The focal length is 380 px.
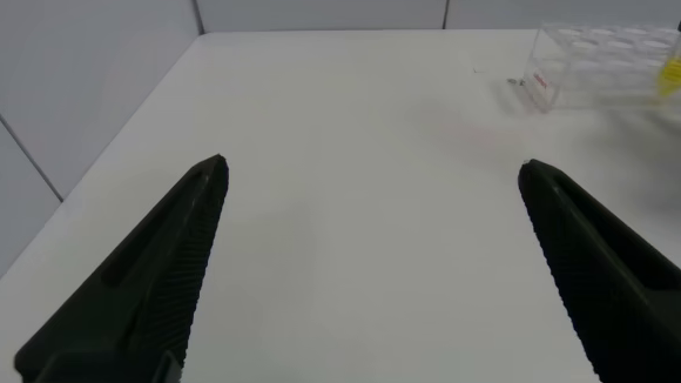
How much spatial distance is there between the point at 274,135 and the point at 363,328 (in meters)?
0.227

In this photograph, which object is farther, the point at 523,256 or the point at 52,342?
the point at 523,256

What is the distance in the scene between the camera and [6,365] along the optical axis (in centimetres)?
22.7

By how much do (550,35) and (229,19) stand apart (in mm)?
456

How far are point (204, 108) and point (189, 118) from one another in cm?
2.3

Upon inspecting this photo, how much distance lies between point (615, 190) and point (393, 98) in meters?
0.239

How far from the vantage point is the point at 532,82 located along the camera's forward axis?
1.451ft

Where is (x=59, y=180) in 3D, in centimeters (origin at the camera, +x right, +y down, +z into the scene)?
(-24.2, -1.0, 32.1)

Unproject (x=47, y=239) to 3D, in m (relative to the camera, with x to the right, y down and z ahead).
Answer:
(-0.233, 0.038, 0.298)

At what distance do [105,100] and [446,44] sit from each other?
1.486 ft

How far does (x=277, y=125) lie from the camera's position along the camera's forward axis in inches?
16.07

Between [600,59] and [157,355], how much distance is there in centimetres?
47.5

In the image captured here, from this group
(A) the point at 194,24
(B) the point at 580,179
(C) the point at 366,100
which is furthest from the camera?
(A) the point at 194,24

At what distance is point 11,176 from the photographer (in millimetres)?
276

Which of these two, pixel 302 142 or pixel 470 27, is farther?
pixel 470 27

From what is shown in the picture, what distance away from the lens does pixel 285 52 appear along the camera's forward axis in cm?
54.6

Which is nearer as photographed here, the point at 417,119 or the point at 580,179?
the point at 580,179

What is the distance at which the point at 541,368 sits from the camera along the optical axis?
0.728 feet

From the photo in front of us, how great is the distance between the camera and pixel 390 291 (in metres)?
0.260

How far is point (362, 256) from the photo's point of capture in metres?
0.282

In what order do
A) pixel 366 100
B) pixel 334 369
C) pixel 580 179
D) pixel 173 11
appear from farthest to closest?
pixel 173 11
pixel 366 100
pixel 580 179
pixel 334 369

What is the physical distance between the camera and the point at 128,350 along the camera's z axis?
6.3 cm

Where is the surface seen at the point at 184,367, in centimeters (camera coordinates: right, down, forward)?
(-9.3, 10.5, 22.7)
